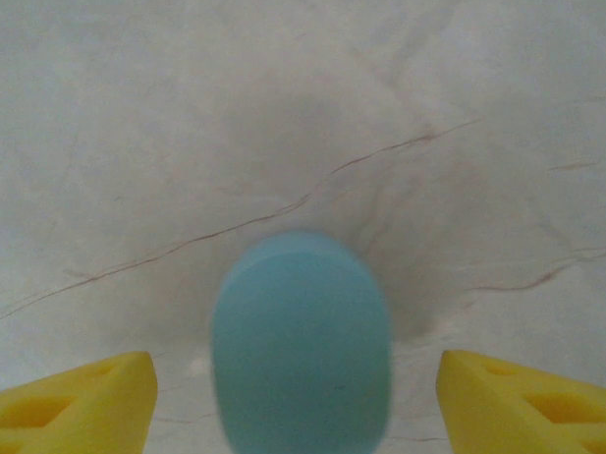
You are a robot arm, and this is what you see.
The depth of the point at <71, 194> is ten centimetres.
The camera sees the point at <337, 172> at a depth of ten centimetres.
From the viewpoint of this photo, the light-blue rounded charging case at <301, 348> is eight centimetres away.
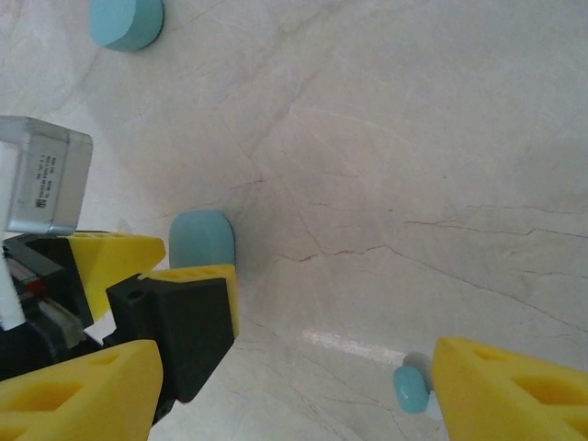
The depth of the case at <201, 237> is twenty-two centimetres.
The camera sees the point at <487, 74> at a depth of fourteen centimetres.
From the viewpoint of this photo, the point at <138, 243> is twenty-three centimetres away.
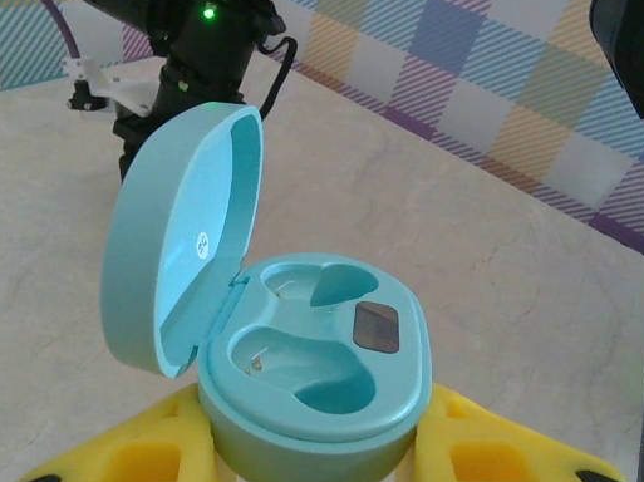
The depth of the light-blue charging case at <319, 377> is eight centimetres.
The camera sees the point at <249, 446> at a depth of seven centimetres.
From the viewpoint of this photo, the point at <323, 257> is eleven centimetres away.
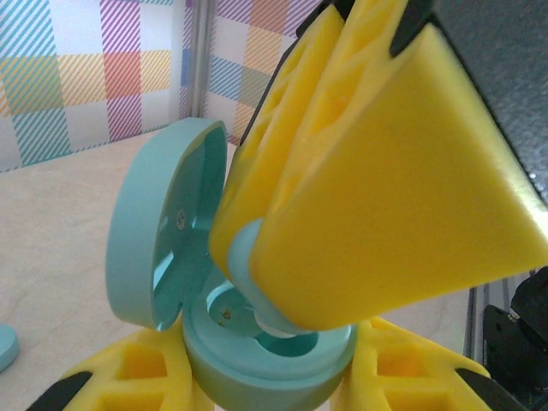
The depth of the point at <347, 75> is five centimetres.
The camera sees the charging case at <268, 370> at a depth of six centimetres.
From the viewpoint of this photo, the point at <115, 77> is sixty-six centimetres away.
